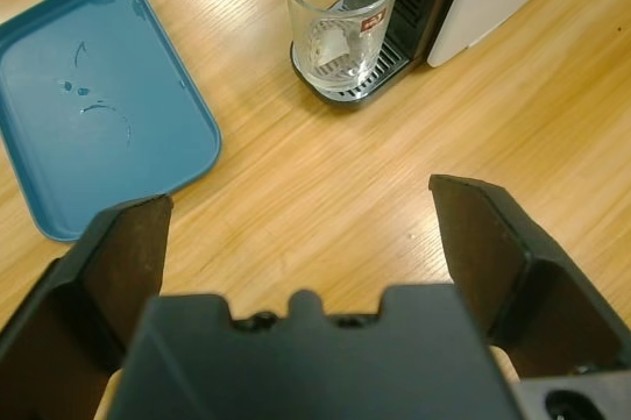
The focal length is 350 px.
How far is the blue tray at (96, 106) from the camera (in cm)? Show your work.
Actual size ≈ 17.1 cm
Edges: (5, 149), (179, 59)
Size in the image = √((179 - 5)² + (149 - 59)²) = 196 px
Distance = focal length · actual size / size in the image = 350 · 17.1 / 196 = 30.5 cm
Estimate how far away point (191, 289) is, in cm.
27.8
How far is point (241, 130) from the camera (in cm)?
30.3
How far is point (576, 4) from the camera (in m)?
0.31
